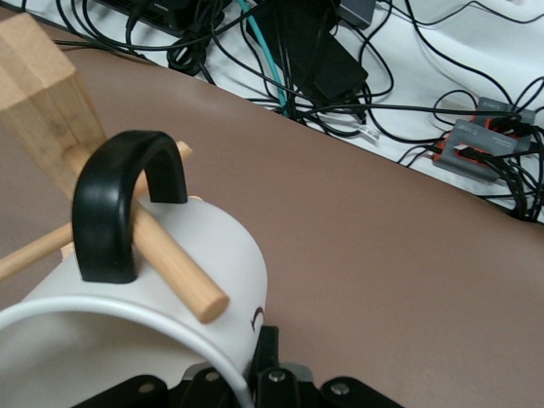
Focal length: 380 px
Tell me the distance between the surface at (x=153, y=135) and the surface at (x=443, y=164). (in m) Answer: about 0.514 meters
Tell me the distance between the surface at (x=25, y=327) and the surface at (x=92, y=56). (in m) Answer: about 0.469 meters
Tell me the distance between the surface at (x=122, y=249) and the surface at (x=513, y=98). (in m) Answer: about 0.704 meters
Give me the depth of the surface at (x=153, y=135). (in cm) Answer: about 12.1 centimeters
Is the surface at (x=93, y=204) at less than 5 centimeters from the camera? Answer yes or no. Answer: no
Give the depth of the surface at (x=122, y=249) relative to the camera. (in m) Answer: about 0.102 meters
